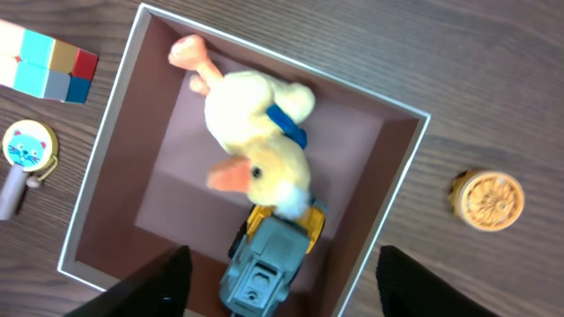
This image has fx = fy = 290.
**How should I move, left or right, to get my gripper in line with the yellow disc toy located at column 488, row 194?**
Right!

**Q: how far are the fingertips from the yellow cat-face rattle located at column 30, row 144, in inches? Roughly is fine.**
Distance is 12 inches.

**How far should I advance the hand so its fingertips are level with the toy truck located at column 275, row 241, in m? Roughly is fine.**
Estimated 0.09 meters.

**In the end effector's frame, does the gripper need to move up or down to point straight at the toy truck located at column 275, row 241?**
You'd move down.

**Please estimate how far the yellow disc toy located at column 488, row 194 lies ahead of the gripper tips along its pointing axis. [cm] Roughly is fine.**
Close to 13 centimeters.

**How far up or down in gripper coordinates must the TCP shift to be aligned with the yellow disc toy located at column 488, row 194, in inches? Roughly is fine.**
Move 2 inches down.

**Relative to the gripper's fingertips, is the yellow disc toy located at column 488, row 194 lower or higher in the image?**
In the image, the yellow disc toy located at column 488, row 194 appears higher than the gripper's fingertips.

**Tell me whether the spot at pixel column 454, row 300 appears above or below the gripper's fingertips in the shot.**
In the shot, the spot at pixel column 454, row 300 is below the gripper's fingertips.

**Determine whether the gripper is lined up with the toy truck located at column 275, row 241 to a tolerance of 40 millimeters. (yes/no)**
No.

